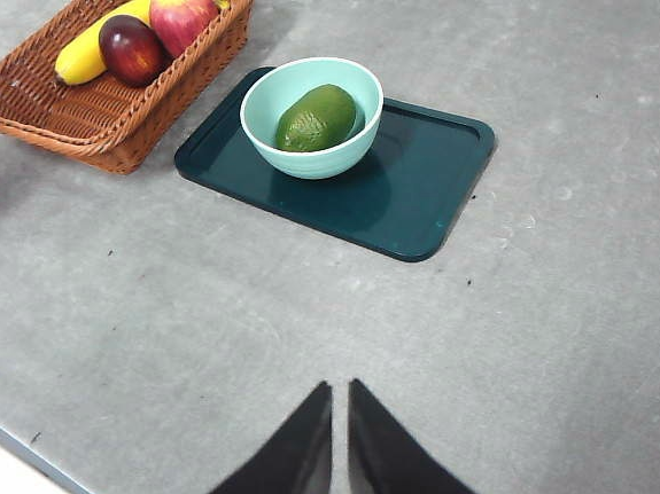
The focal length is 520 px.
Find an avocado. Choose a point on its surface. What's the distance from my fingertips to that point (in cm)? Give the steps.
Where the fingertips would meet: at (341, 397), depth ≈ 12.3 cm
Avocado: at (315, 118), depth ≈ 43.8 cm
Ahead = object depth - fingertip depth = 43.8 - 12.3 = 31.5 cm
Right of the fingertips ≈ -2.0 cm
Down from the fingertips ≈ -16.1 cm
Total distance = √(ahead² + right² + down²) = √(31.5² + (-2.0)² + (-16.1)²) = 35.4 cm
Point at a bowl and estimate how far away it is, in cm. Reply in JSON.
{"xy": [262, 109], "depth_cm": 45.7}
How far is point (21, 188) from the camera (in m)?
0.50
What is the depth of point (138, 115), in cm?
44.7
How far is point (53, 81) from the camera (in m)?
0.55
